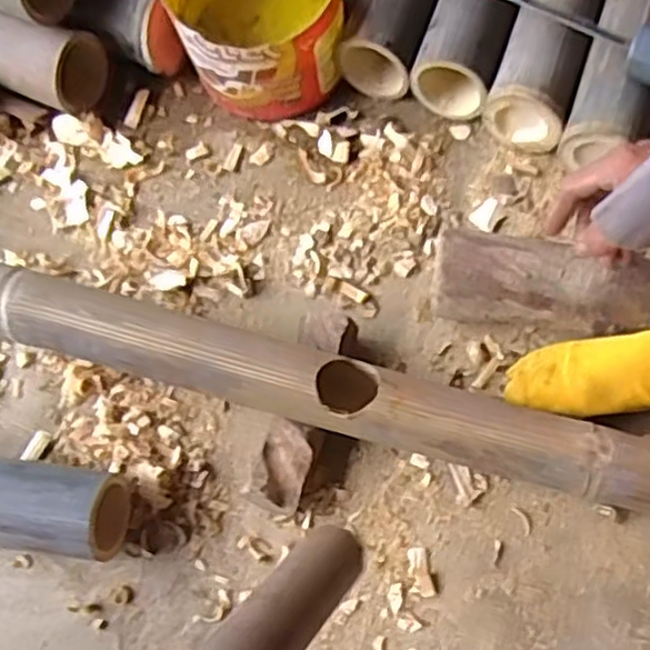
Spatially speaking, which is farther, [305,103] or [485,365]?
[305,103]

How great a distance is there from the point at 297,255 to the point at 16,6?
30.0 cm

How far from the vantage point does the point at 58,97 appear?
0.749 m

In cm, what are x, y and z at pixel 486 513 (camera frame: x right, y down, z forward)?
(12.9, 15.1, 57.8)

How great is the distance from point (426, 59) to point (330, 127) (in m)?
0.108

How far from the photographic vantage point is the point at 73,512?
1.833 feet

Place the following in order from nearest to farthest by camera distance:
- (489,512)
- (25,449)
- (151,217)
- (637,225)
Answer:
(637,225), (489,512), (25,449), (151,217)

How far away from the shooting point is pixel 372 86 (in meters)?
0.729

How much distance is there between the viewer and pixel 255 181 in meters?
0.726

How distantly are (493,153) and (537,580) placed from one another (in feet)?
1.252

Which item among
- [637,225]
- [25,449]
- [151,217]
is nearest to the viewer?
[637,225]

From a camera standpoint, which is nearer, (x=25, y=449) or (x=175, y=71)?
(x=25, y=449)

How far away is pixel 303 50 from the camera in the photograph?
0.675 metres

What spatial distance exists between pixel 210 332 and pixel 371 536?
0.660ft

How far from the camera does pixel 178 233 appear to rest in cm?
71.0

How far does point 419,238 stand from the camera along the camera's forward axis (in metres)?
0.677

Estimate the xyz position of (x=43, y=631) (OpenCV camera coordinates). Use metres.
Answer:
(-0.215, 0.239, 0.592)

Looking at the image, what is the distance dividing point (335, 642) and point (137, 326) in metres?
0.282

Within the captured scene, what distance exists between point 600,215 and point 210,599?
0.407m

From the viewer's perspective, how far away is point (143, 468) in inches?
24.01

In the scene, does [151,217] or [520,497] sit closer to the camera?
[520,497]

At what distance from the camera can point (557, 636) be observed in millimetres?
535

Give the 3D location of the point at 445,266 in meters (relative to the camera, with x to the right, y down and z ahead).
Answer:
(0.097, -0.045, 0.599)
